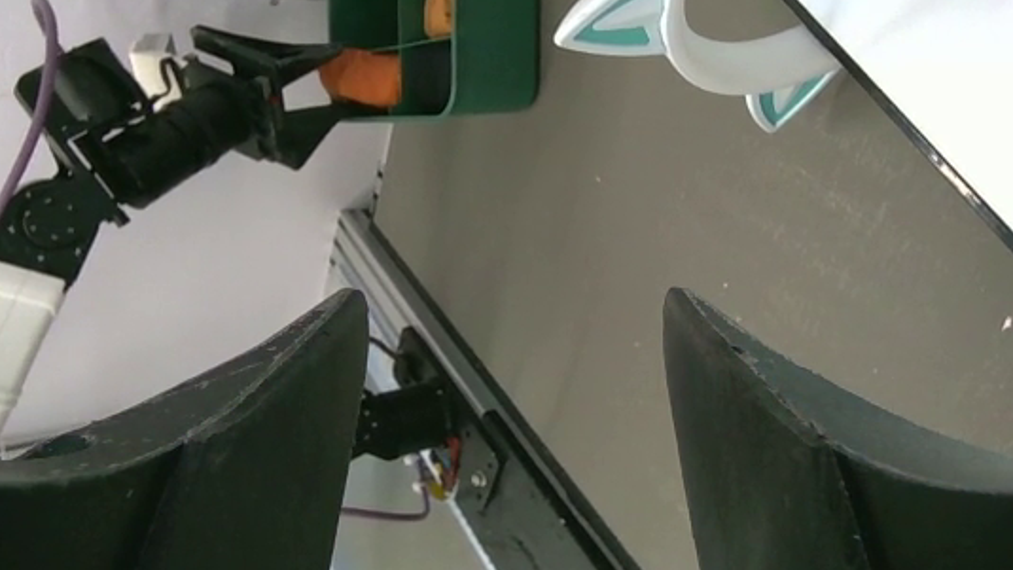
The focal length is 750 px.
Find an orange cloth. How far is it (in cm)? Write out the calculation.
Location: (364, 76)
Opposite edges: (357, 100), (363, 50)
Size in the image = sqrt((363 - 357)**2 + (100 - 50)**2) = 50 px
Real size ~ 4.5 cm
Distance from the camera = focal length * real size / size in the image = 750 * 4.5 / 50 = 67.5 cm
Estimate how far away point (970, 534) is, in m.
0.048
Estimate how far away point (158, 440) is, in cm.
7.4
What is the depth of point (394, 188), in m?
0.810
